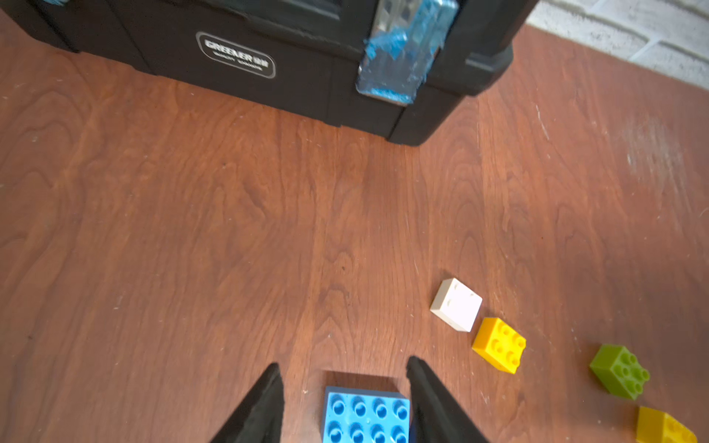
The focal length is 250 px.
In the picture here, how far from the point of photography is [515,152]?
12.04 inches

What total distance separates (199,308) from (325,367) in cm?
10.8

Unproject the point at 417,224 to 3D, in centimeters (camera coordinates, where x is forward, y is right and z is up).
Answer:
(25.2, 6.7, -0.2)

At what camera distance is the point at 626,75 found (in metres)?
0.40

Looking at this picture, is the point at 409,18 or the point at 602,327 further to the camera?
the point at 602,327

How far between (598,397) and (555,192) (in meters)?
0.20

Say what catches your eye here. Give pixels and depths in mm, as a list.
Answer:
- long light-blue brick (366, 416): 177 mm

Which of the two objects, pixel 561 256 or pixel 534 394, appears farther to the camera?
pixel 561 256

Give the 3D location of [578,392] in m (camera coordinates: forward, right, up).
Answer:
(0.235, 0.217, -0.151)

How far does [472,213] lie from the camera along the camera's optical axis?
0.27m

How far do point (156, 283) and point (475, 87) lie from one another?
275 millimetres

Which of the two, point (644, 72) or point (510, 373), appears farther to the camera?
point (644, 72)

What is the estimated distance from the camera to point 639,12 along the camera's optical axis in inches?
15.63

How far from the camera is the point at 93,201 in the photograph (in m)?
0.20

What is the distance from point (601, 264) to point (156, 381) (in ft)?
1.45

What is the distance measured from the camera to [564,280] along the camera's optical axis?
0.877 feet

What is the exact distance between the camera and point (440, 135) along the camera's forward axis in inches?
11.40

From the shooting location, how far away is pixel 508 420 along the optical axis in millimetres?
216
